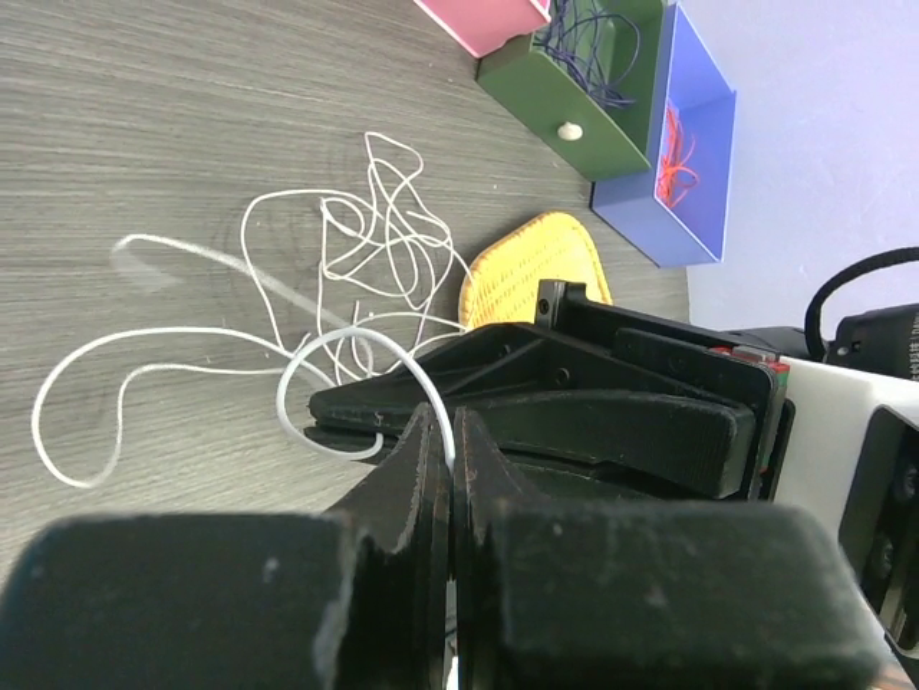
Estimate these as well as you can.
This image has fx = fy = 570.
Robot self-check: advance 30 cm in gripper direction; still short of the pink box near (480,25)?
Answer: yep
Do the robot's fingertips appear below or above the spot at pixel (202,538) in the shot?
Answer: In the shot, the robot's fingertips are above the spot at pixel (202,538).
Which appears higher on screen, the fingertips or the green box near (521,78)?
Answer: In the image, the green box near (521,78) appears higher than the fingertips.
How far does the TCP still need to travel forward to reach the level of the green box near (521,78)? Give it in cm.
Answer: 37.1 cm.
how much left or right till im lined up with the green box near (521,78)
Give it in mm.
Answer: From here, 55 mm right.
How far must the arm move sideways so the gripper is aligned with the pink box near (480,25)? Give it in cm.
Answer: Maybe 2.2 cm right.
